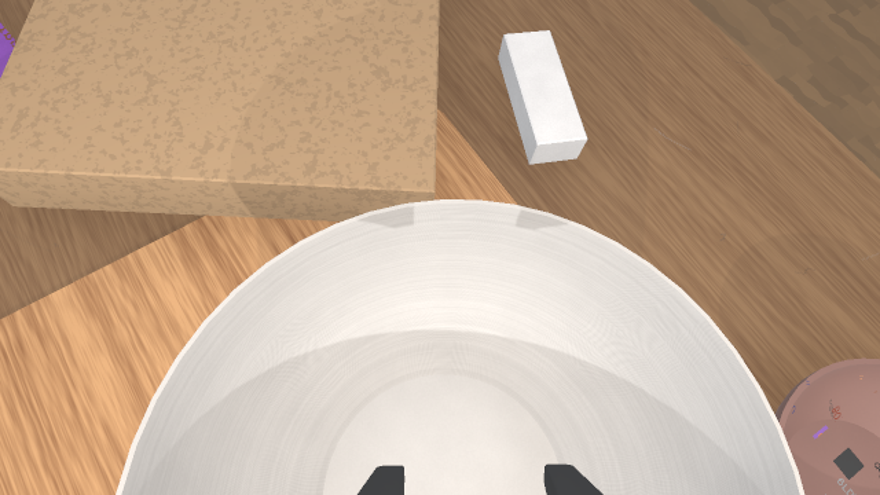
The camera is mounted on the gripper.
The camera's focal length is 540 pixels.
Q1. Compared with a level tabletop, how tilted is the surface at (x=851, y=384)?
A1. 55 degrees

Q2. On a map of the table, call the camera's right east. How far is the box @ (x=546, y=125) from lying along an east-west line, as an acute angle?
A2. 79 degrees

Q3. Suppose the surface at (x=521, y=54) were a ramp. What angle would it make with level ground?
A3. 0 degrees

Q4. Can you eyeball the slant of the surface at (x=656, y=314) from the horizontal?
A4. 84 degrees

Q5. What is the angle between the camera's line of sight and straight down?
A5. 24 degrees

